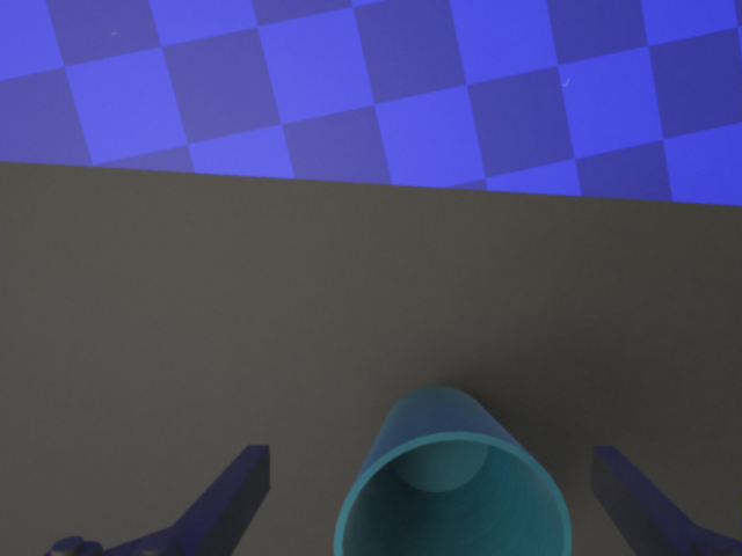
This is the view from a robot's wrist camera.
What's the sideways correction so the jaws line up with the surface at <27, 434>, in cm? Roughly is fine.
Left by 21 cm
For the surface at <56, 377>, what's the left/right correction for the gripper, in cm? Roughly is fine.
Left by 19 cm
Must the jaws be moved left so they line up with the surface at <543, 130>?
No
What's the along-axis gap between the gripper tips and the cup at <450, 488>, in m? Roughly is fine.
Around 0.13 m
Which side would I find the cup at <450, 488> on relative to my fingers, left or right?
Right
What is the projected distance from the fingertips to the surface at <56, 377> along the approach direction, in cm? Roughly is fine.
Around 13 cm
